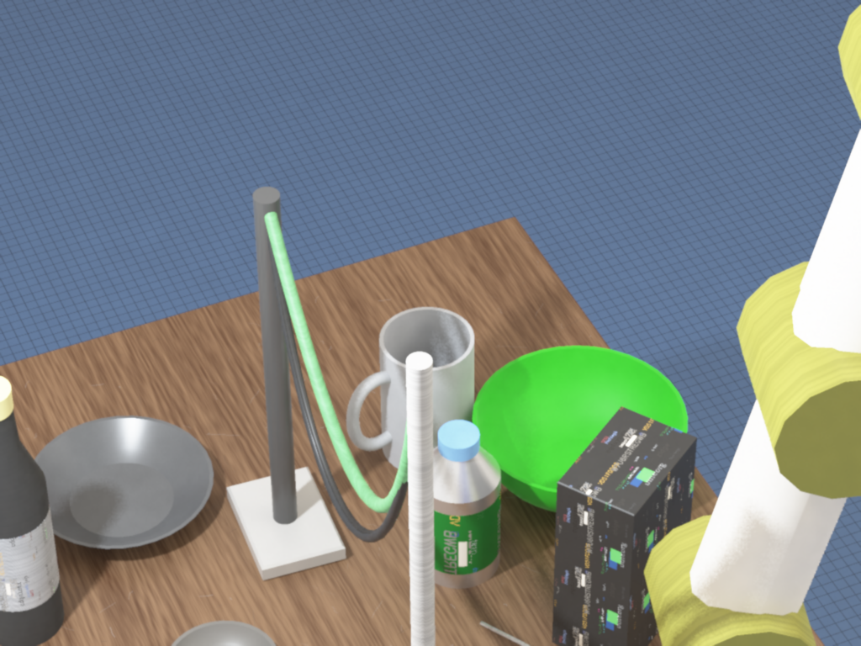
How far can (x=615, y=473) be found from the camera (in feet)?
6.518

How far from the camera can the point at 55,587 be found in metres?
2.080

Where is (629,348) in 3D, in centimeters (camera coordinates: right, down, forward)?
(22.6, 2.9, 326.5)

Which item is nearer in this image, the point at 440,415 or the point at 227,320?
the point at 440,415

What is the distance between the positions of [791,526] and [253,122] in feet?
6.165

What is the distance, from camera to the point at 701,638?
1844 millimetres

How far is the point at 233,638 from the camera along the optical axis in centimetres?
208.7

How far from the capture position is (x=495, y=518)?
210.6 centimetres

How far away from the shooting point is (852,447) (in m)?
1.697

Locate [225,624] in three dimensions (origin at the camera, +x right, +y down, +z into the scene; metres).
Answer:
(-0.149, 0.219, 2.086)

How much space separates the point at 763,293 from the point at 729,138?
1.827m

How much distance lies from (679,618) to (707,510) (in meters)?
0.327

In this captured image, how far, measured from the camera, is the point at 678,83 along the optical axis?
11.923 ft

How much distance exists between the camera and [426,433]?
5.540ft

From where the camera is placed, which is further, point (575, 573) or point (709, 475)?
point (709, 475)

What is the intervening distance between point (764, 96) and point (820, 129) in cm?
9.2

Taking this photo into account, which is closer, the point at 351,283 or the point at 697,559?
the point at 697,559
